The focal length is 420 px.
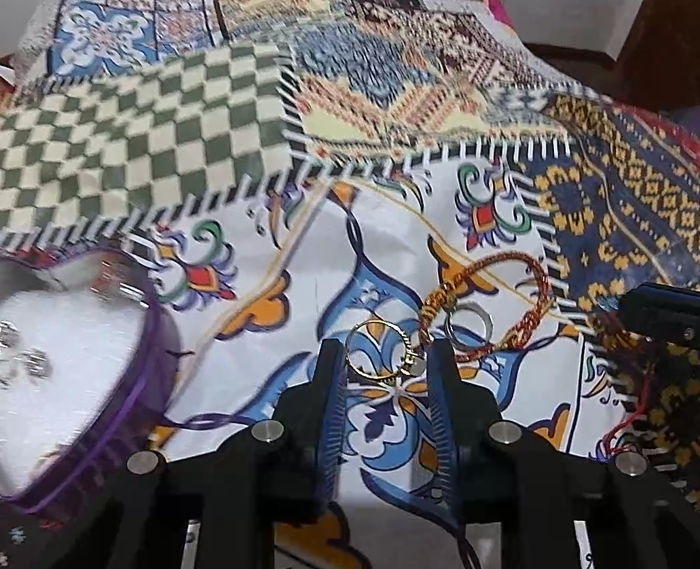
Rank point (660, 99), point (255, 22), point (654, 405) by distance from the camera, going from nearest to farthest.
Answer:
point (654, 405)
point (255, 22)
point (660, 99)

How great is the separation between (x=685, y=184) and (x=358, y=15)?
0.446m

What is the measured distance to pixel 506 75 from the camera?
45.8 centimetres

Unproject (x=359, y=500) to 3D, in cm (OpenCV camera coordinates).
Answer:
(0.2, 7.2, 12.6)

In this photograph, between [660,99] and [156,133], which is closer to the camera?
[156,133]

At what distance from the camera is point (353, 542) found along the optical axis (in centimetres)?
11.8

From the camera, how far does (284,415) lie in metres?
0.090

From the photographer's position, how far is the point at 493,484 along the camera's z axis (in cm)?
6.8

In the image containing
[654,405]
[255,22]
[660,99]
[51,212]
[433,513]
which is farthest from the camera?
[660,99]

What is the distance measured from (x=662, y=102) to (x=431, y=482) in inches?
84.31

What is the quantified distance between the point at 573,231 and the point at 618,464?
16.8 cm

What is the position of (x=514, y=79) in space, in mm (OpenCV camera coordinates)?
(204, -256, 450)

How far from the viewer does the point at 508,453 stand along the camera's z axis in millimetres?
72

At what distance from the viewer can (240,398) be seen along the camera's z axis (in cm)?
14.2

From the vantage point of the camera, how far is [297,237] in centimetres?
17.9

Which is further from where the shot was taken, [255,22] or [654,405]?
[255,22]

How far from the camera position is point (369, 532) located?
12.1 centimetres

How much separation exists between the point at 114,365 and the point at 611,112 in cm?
33.0

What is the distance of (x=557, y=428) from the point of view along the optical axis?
0.477 ft

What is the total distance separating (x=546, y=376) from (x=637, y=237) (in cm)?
11.2

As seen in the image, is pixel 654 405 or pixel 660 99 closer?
pixel 654 405

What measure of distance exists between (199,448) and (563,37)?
7.443 feet

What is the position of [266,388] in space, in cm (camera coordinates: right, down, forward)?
(-3.0, 3.8, 14.5)
